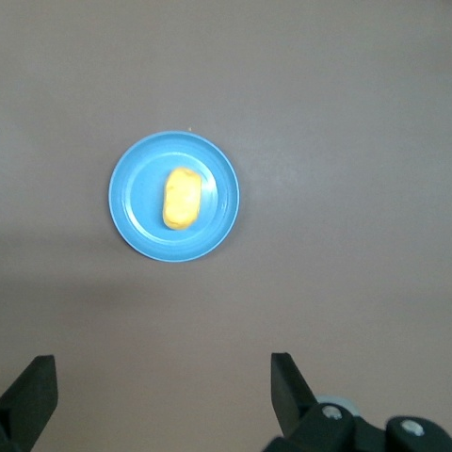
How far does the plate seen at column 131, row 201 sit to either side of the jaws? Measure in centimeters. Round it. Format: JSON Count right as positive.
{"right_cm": -7}

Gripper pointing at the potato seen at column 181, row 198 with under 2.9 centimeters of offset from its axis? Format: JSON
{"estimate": false}

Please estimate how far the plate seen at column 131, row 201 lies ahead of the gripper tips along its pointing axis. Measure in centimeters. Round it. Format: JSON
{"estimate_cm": 41}

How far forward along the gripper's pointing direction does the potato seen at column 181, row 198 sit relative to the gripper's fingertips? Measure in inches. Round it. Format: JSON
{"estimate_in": 14}

